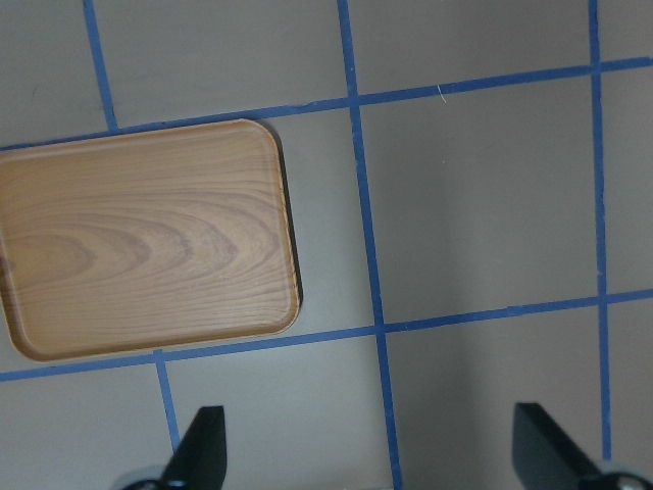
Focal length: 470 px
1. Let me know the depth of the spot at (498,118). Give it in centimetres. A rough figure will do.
48 cm.
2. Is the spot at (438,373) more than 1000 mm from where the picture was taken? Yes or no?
No.
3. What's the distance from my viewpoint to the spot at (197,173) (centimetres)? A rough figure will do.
Approximately 48 cm.
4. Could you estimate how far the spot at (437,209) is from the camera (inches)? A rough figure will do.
Close to 19 in.
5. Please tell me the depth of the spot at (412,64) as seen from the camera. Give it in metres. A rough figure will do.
Close to 0.47 m.
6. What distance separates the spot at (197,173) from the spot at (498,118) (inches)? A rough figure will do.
Close to 12 in.
